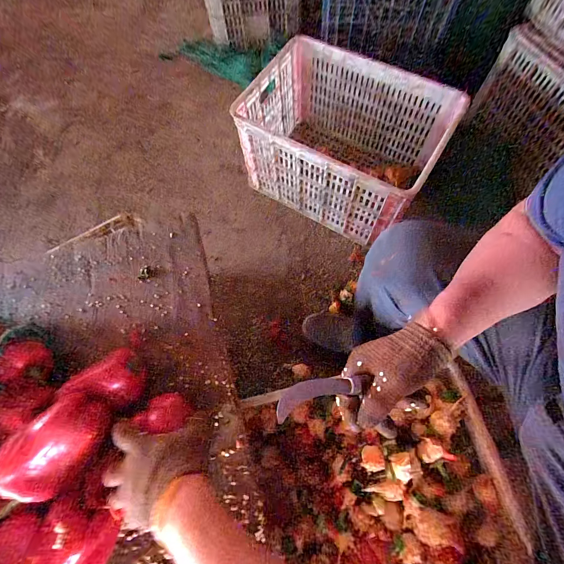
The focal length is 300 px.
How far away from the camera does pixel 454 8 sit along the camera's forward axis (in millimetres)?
920

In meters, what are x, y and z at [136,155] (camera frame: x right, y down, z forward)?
(-0.549, -0.478, 1.137)

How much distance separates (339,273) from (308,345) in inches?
9.70

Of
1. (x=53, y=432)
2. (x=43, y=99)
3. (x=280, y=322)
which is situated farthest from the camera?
(x=43, y=99)

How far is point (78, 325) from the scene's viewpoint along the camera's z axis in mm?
523

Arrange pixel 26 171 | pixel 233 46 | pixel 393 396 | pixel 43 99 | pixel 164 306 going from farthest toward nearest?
1. pixel 233 46
2. pixel 43 99
3. pixel 26 171
4. pixel 164 306
5. pixel 393 396

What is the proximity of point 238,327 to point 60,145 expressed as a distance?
3.307 feet

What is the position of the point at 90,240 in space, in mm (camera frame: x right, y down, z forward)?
(-372, -80, 587)

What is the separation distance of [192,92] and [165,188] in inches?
19.34

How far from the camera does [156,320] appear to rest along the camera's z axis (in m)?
0.521

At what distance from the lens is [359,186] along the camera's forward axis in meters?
0.731

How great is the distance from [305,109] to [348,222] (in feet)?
1.705

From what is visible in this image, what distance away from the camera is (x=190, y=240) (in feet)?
1.862

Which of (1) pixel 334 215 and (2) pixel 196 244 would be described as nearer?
(2) pixel 196 244

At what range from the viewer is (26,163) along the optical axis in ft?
3.699

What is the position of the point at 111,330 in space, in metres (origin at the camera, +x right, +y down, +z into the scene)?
(-0.291, 0.083, 0.517)

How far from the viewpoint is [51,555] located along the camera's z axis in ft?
1.129

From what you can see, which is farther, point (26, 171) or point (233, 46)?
point (233, 46)

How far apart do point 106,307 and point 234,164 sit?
83.7 cm

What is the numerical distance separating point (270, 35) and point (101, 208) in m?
1.103

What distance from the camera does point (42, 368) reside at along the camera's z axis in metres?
0.465

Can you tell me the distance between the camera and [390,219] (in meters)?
0.791
